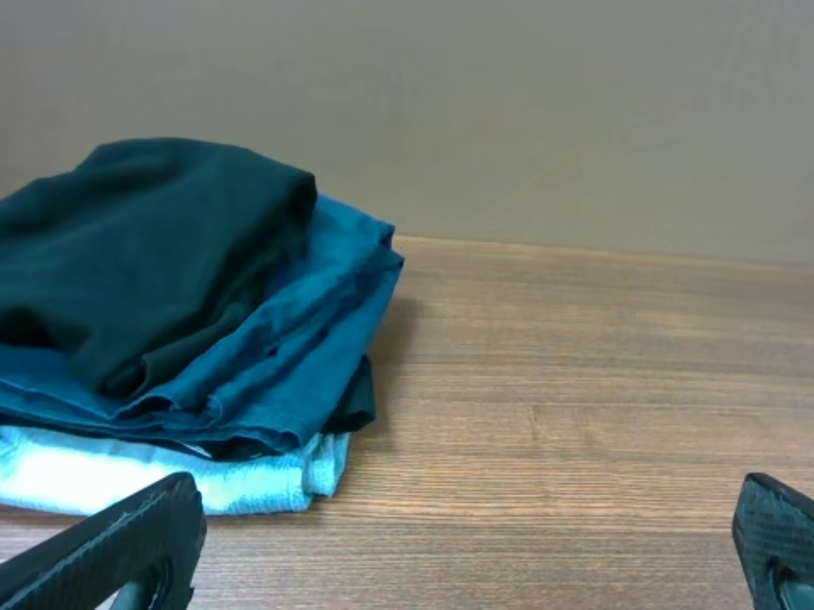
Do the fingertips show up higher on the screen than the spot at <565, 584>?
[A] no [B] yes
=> B
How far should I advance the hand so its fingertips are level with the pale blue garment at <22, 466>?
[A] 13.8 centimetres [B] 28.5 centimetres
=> A
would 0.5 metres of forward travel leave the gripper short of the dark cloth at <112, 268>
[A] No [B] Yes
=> A
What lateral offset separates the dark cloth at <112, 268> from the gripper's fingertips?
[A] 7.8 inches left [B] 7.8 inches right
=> A
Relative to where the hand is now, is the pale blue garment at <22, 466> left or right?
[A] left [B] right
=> A
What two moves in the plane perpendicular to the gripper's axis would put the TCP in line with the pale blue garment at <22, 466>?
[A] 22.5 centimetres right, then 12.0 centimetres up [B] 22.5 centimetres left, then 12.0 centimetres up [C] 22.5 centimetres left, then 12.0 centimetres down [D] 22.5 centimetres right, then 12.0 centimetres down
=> C
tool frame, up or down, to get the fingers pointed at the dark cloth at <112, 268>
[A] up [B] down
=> B
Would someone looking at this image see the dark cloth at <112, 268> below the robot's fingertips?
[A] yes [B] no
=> B
